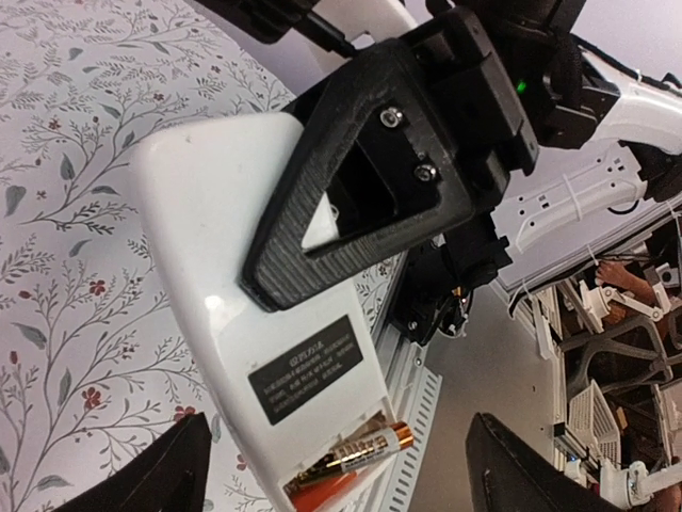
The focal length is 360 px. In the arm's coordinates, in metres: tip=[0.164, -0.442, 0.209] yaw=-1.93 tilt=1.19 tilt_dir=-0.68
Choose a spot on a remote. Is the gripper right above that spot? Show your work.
Remote: at (224, 267)
Where the gripper would land: (321, 441)
Error right in the image ≈ -0.044 m
Error up in the image ≈ 0.034 m
Image right, in the arm's axes = (cos(yaw), sin(yaw)) = (cos(-1.93), sin(-1.93)) = (-0.352, -0.936)
Image up, in the arm's axes = (-sin(yaw), cos(yaw)) = (0.936, -0.352)
Move = error right × image right + error up × image up = -0.044 × (-0.352, -0.936) + 0.034 × (0.936, -0.352) = (0.047, 0.029) m
Target = tip + move = (0.164, -0.442) + (0.047, 0.029) = (0.211, -0.413) m
Length of the move = √(0.047² + 0.029²) = 0.055 m
Lined up (within 0.02 m)? 0.055 ≥ 0.02, so no
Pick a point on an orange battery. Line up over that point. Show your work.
Orange battery: at (357, 461)
Where the gripper would land: (321, 441)
Error right in the image ≈ 0.015 m
Error up in the image ≈ -0.006 m
Image right, in the arm's axes = (cos(yaw), sin(yaw)) = (cos(-1.93), sin(-1.93)) = (-0.352, -0.936)
Image up, in the arm's axes = (-sin(yaw), cos(yaw)) = (0.936, -0.352)
Move = error right × image right + error up × image up = 0.015 × (-0.352, -0.936) + (-0.006) × (0.936, -0.352) = (-0.011, -0.012) m
Target = tip + move = (0.164, -0.442) + (-0.011, -0.012) = (0.153, -0.454) m
Length of the move = √((-0.011)² + (-0.012)²) = 0.016 m
Already lined up (within 0.02 m)? 0.016 < 0.02, so yes
